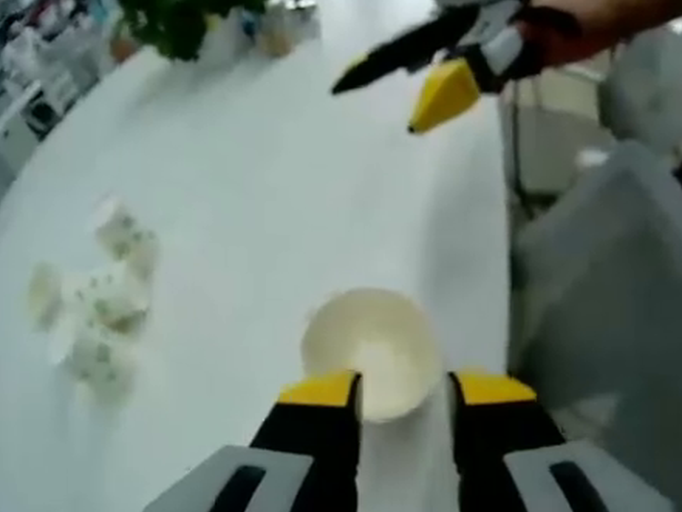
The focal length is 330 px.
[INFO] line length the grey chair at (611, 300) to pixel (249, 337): 28.6 centimetres
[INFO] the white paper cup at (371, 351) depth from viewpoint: 16.5 centimetres
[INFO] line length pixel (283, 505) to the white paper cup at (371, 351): 11.7 centimetres
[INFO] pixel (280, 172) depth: 37.8 centimetres
